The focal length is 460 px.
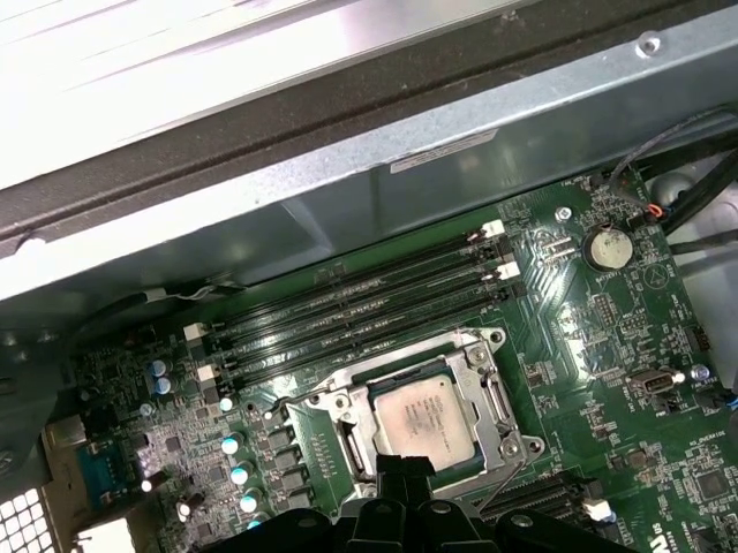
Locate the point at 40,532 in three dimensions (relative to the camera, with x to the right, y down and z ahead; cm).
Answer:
(-13.5, 10.3, 18.5)

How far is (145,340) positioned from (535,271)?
0.20 meters

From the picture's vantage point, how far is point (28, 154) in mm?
265

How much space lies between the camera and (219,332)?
0.22 m

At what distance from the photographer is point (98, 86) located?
265 millimetres

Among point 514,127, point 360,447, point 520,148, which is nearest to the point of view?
point 514,127

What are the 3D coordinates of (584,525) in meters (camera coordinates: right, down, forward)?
(0.100, 0.113, 0.209)

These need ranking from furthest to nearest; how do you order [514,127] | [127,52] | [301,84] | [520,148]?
1. [127,52]
2. [520,148]
3. [514,127]
4. [301,84]

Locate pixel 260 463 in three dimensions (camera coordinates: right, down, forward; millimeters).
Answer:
(-54, 90, 224)

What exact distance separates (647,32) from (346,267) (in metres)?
0.16

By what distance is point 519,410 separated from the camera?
0.727 feet

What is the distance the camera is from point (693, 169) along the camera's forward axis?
0.24 meters

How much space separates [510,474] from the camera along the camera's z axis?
0.22 metres

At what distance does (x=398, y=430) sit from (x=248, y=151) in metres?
0.17

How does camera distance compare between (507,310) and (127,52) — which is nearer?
(507,310)

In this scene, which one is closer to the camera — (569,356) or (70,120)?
(569,356)

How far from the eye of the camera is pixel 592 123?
0.476 ft

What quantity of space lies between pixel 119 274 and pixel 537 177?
0.17 meters

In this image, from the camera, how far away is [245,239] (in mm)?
152

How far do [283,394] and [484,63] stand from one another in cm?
18.6

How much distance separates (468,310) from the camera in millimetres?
223

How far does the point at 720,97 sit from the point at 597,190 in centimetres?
6.3

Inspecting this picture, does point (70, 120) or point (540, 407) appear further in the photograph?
point (70, 120)
